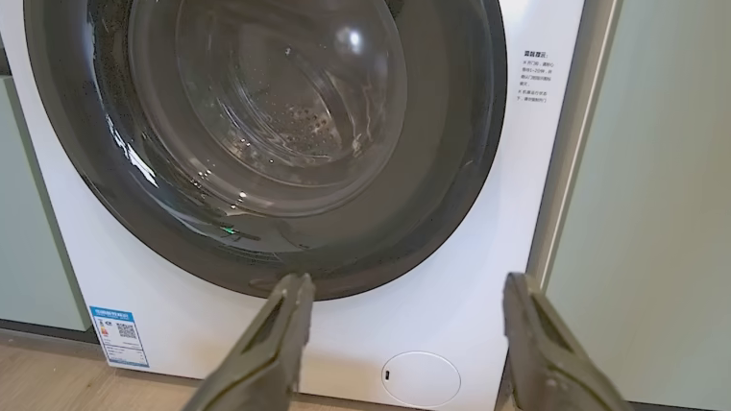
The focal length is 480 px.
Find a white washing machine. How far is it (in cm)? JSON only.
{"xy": [286, 27], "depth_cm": 49.1}
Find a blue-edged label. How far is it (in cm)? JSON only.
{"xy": [111, 320], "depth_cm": 69.1}
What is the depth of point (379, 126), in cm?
51.8
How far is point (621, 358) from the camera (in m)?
0.64
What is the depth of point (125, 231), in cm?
61.1
